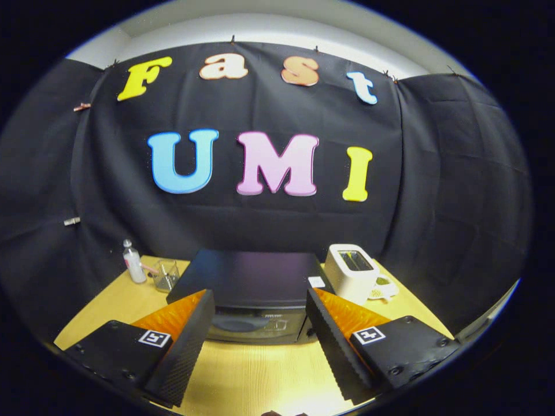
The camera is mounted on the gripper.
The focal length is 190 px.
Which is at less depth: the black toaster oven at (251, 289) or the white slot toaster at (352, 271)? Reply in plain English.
Closer: the black toaster oven
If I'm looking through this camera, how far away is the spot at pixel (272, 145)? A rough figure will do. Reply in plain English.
Close to 0.81 metres.
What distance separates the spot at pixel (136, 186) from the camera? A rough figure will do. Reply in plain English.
Depth: 0.68 metres.
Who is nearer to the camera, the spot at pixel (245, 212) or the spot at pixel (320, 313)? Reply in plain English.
That would be the spot at pixel (320, 313).
